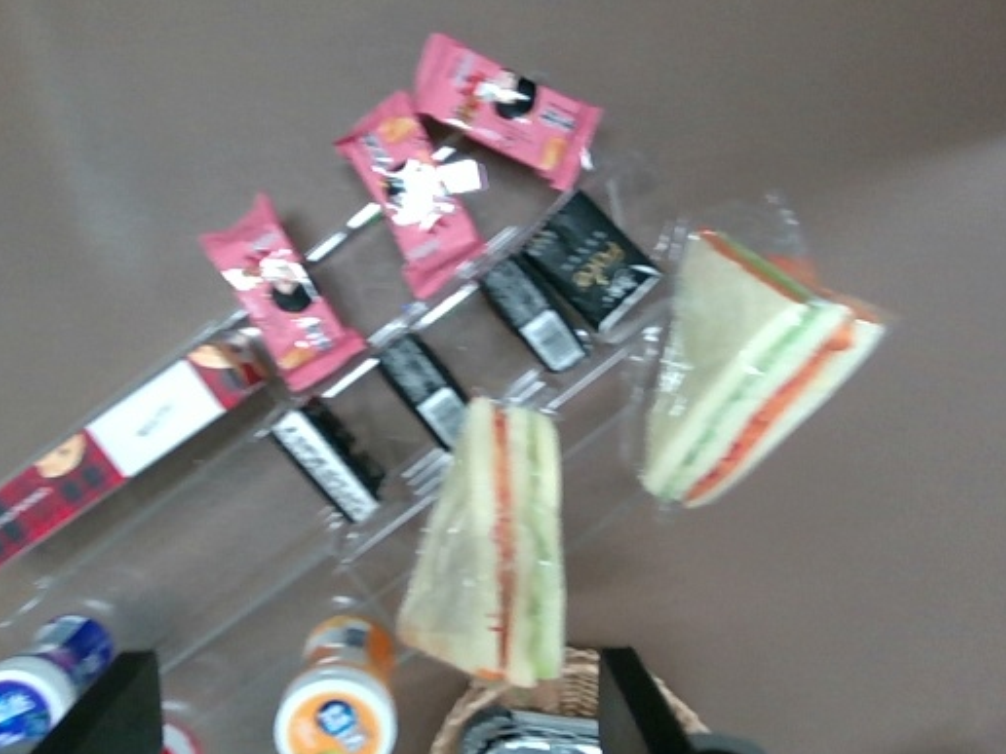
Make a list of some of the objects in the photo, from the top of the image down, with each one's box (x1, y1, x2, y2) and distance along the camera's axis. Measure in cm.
- pink snack packet: [415, 33, 602, 191]; 48.7 cm
- pink snack packet: [335, 92, 485, 300]; 48.5 cm
- silver foil package: [522, 193, 663, 333]; 44.0 cm
- pink snack packet: [201, 195, 365, 392]; 49.8 cm
- wrapped sandwich: [641, 230, 885, 507]; 32.8 cm
- silver foil package: [480, 255, 587, 372]; 41.8 cm
- silver foil package: [378, 333, 468, 450]; 42.2 cm
- wrapped sandwich: [398, 397, 565, 686]; 34.2 cm
- silver foil package: [271, 397, 386, 522]; 42.6 cm

